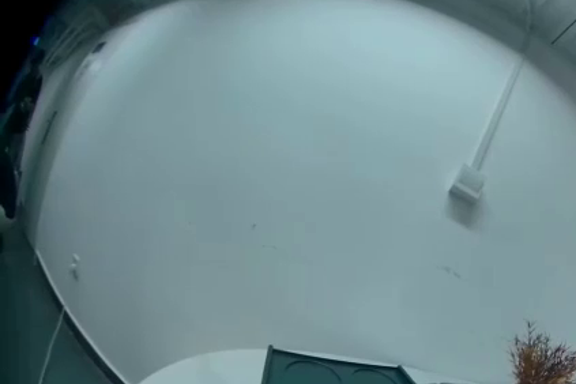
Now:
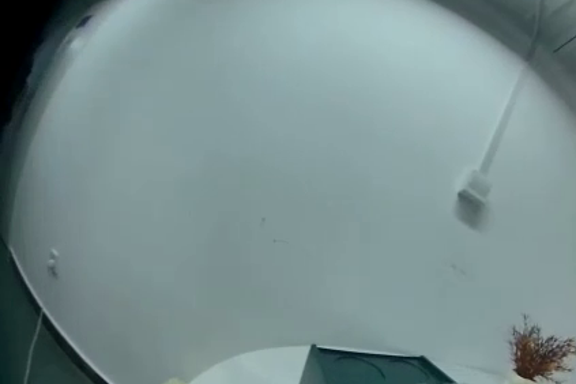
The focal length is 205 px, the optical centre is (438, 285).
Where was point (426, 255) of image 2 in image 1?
[415, 258]
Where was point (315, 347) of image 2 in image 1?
[270, 349]
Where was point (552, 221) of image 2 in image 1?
[558, 219]
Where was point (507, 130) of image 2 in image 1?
[502, 124]
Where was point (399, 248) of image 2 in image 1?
[385, 251]
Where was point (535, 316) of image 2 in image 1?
[542, 324]
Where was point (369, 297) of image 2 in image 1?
[354, 302]
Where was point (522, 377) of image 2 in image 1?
out of view
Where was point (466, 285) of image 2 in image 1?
[460, 290]
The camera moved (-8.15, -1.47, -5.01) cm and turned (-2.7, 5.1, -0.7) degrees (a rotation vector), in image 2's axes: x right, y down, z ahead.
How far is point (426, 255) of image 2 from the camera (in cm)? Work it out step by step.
Match in image 1: (415, 258)
Lens distortion: small
Without the rotation = (415, 258) rotated by (2.7, -5.1, 0.7) degrees = (396, 247)
Parallax in x = 396 - 426 = -30 px
Pixels from centre = 396 - 438 = -42 px
Depth = (focal length * move right - pixels from centre * move ahead) / parallax = (205 * (-8.15) - (-42) * (-5.01)) / (-30) = (-1670.75 - 210.42) / (-30) = -1881.17 / (-30) = 62.7 cm
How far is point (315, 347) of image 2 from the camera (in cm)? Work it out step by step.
Match in image 1: (270, 349)
Lens distortion: too large to triangulate
Depth by eye: about 27.7 cm
